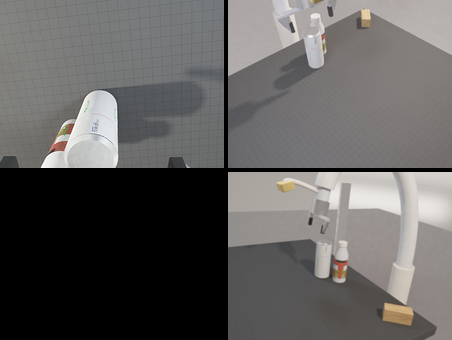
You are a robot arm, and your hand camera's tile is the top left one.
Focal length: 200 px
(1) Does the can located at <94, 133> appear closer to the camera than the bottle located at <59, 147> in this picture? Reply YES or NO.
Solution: YES
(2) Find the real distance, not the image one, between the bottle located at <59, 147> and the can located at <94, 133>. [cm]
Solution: 9.0
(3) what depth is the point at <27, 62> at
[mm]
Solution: 303
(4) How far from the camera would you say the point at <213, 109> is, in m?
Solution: 0.320
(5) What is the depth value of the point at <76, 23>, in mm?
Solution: 285
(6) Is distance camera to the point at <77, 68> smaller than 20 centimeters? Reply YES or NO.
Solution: NO
